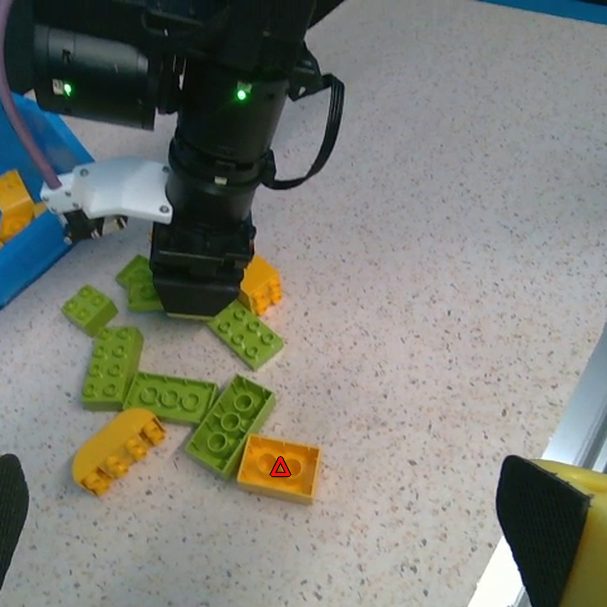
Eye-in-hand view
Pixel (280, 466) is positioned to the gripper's right.
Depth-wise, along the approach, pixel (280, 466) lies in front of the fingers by 6.4 inches.
